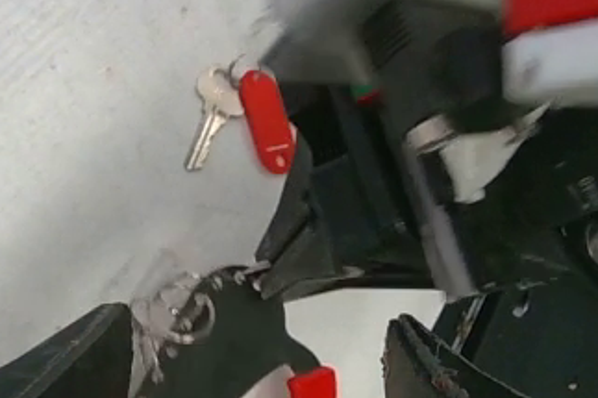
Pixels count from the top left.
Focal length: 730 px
Does 10 centimetres of forward motion undershoot the small silver key @ (215, 89), in terms of where the gripper's fingertips end up? Write 1 for yes and 0 for no.
1
State whether the fingertips appear to the right or left of the small silver key @ (215, 89) in the image.
Right.
i want the small silver key @ (215, 89) where the red toothed key @ (273, 136) is. how far left/right, up/down and forward/back in camera terms? (Unit: centimetres)
Right 2.5 centimetres, down 1.9 centimetres, forward 0.8 centimetres.
